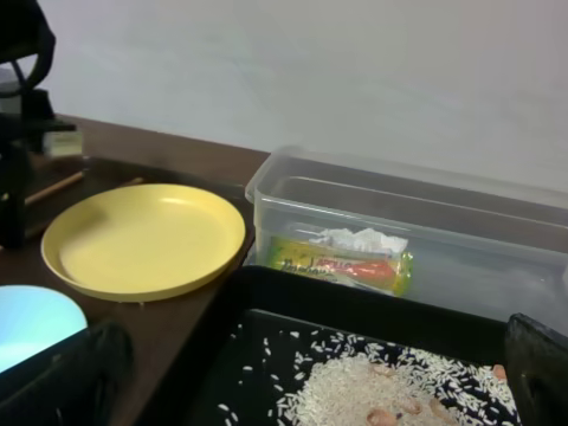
closest to cam between the spot at pixel (333, 81) and the spot at pixel (328, 201)?
the spot at pixel (328, 201)
the spot at pixel (512, 82) vs the spot at pixel (109, 271), which is further away
the spot at pixel (512, 82)
Which is farther away in this picture, the spot at pixel (118, 369) or the spot at pixel (180, 212)?
the spot at pixel (180, 212)
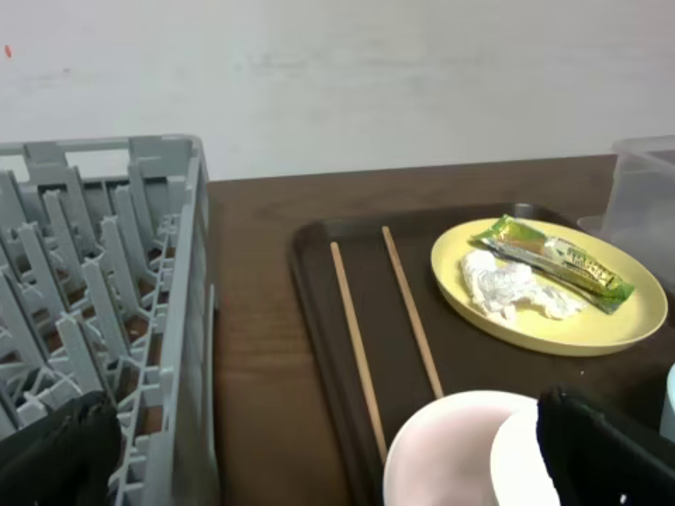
closest to cam between the spot at pixel (191, 82) and the spot at pixel (184, 484)?
the spot at pixel (184, 484)
the spot at pixel (377, 131) vs the spot at pixel (118, 207), which is further away
the spot at pixel (377, 131)
Which is farther away in this picture, the spot at pixel (402, 319) or the spot at pixel (380, 197)?
the spot at pixel (380, 197)
